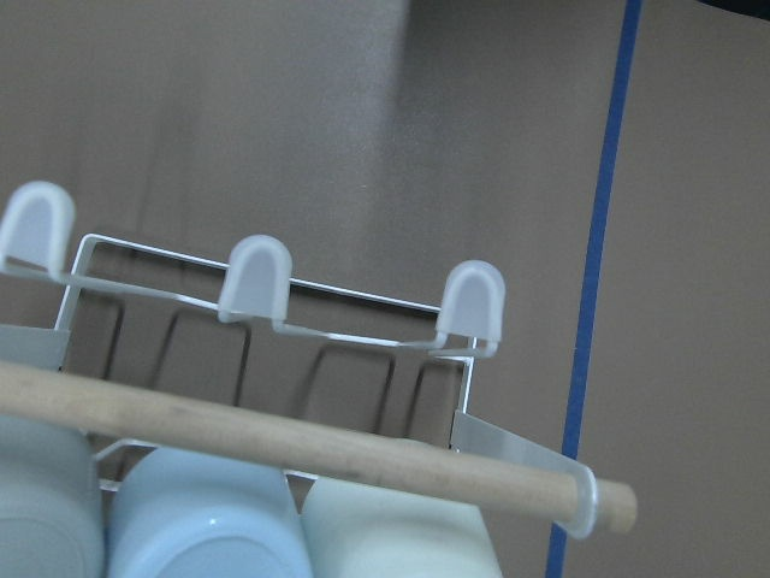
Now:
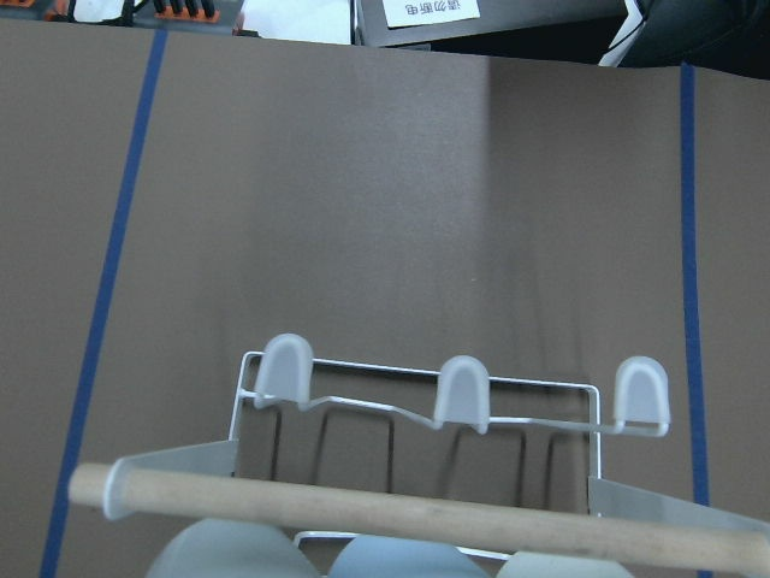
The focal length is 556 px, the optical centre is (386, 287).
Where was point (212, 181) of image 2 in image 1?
[73, 33]
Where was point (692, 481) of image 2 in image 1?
[563, 427]
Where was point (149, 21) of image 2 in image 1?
out of view
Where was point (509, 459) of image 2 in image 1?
[374, 384]
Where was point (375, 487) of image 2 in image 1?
[221, 399]
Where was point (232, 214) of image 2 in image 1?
[93, 76]
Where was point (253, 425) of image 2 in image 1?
[89, 318]
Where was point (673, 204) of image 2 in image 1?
[596, 131]
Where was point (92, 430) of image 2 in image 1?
out of view
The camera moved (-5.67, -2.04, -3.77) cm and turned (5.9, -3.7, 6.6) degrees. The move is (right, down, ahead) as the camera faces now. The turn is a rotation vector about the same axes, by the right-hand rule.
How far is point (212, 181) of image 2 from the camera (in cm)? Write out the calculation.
In image 1: (73, 33)
Lens distortion: small
With the camera's turn undone = (73, 33) rotated by (-5.9, 3.7, -6.6) degrees = (107, 139)
Shift in x = 107 - 212 = -105 px
Pixels from centre = 107 - 386 = -279 px
Depth = (focal length * move right - pixels from centre * move ahead) / shift = (556 * (-5.67) - (-279) * (-3.77)) / (-105) = (-3152.52 - 1051.83) / (-105) = -4204.35 / (-105) = 40.0 cm
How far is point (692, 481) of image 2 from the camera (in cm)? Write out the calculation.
In image 1: (563, 427)
Lens distortion: small
With the camera's turn undone = (563, 427) rotated by (-5.9, 3.7, -6.6) degrees = (629, 469)
Shift in x = 629 - 692 = -63 px
Pixels from centre = 629 - 386 = 243 px
Depth = (focal length * move right - pixels from centre * move ahead) / shift = (556 * (-5.67) - 243 * (-3.77)) / (-63) = (-3152.52 - (-916.11)) / (-63) = -2236.41 / (-63) = 35.5 cm
